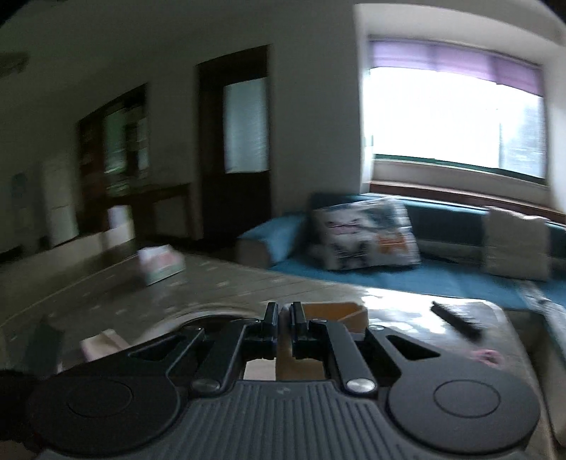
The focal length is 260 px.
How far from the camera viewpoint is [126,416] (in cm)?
3.8

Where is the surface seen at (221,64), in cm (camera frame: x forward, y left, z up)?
(211.0, 61.3, 180.1)

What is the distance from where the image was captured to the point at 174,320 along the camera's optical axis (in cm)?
52.5

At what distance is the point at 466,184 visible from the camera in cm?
204.5

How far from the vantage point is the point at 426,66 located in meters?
1.881

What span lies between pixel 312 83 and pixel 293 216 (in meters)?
1.118

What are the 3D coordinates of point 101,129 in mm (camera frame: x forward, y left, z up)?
(3230, 2978, 1901)

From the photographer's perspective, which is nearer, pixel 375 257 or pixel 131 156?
pixel 375 257

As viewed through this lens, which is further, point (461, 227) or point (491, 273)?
point (461, 227)

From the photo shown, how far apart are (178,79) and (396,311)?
299.1cm

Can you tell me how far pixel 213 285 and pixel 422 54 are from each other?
2.801m

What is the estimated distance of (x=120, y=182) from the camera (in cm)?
363.6

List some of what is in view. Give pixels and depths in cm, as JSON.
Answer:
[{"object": "tissue box", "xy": [161, 264], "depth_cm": 70.1}]

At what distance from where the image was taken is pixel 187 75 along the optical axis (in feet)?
7.368

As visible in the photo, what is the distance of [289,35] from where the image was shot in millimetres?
1745

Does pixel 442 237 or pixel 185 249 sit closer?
pixel 442 237

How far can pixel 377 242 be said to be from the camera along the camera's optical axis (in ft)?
5.090

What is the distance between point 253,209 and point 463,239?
1913mm
